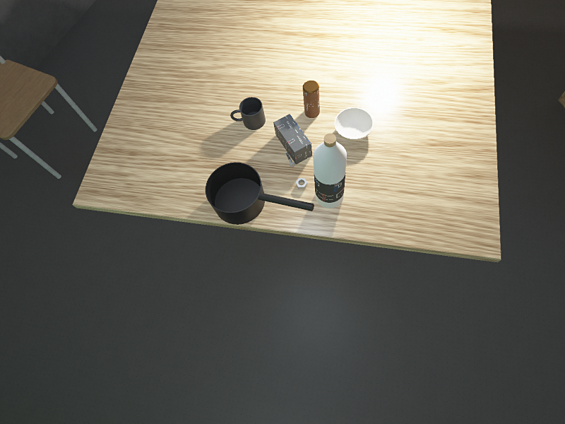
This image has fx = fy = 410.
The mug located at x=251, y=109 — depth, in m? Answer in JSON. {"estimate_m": 1.42}
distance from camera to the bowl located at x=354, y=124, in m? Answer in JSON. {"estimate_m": 1.37}
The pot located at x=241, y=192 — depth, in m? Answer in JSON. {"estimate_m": 1.30}
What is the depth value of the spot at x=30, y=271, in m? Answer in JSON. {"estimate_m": 2.29}
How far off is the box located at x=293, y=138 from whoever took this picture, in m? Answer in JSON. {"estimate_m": 1.28}
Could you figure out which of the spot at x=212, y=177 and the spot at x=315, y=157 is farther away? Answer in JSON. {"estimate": "spot at x=212, y=177"}
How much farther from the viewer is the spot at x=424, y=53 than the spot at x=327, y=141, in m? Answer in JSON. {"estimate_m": 0.48}
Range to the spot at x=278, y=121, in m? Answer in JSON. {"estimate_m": 1.32}
